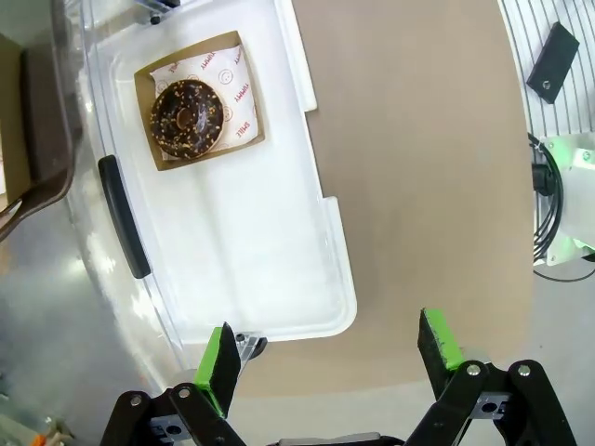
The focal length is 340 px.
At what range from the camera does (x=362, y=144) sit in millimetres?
375

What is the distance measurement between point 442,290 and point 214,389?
0.381m

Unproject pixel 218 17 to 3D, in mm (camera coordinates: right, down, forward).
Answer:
(-91, -246, 334)

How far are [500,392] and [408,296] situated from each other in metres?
0.350

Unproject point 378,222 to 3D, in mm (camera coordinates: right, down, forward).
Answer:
(100, -6, 399)

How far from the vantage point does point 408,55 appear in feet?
1.099

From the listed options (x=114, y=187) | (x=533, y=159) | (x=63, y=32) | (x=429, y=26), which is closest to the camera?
(x=114, y=187)

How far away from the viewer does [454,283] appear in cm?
40.9

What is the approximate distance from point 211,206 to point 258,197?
0.210 ft

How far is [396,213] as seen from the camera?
0.393m

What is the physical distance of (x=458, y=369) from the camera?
0.314 feet

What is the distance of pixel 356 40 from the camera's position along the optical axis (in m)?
0.339

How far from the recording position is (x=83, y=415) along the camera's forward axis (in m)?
1.972

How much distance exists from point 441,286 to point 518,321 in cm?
15.3

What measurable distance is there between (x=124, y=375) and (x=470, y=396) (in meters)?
2.081

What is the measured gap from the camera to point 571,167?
1.412 ft

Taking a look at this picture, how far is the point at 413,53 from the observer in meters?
0.333

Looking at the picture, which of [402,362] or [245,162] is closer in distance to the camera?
[245,162]

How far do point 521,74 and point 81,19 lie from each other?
2.269ft

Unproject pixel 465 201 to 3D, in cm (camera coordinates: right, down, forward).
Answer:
(20.7, -3.2, 37.5)

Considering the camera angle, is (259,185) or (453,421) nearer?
(453,421)

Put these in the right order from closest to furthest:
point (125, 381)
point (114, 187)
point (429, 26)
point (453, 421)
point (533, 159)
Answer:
point (453, 421) → point (114, 187) → point (429, 26) → point (533, 159) → point (125, 381)

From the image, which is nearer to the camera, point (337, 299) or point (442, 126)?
point (442, 126)
